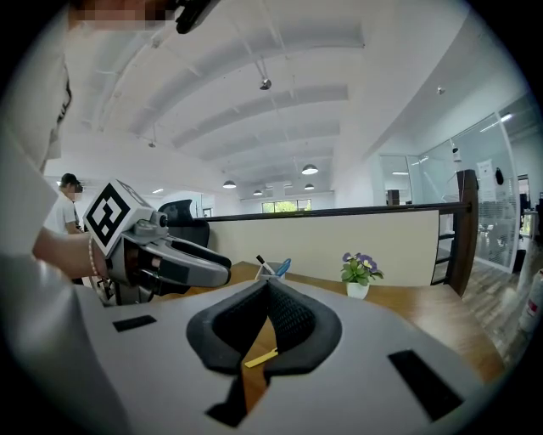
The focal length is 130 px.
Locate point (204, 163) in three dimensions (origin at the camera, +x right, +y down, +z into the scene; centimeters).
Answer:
(-288.9, -226.4, 504.0)

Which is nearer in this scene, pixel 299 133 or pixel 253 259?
pixel 253 259

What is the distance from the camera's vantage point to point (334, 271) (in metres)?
0.592

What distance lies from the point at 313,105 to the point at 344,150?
1671 mm

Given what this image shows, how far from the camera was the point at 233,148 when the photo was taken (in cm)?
427.8

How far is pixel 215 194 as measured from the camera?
5709 millimetres

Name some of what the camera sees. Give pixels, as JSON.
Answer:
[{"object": "knife", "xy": [261, 358]}]

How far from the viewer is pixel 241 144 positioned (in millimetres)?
4131

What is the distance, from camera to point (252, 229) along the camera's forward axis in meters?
0.738

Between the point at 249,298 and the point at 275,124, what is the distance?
4.222 metres

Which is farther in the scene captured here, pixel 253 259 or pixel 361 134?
pixel 361 134

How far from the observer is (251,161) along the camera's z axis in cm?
517.9

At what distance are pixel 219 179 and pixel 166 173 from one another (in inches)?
92.23

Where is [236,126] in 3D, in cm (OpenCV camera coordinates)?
(-101.5, -261.7, 326.2)

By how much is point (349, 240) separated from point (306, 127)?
405.3 cm

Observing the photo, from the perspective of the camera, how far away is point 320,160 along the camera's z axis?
5.079 metres

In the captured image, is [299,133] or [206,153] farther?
[206,153]

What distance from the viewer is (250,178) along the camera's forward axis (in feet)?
20.164
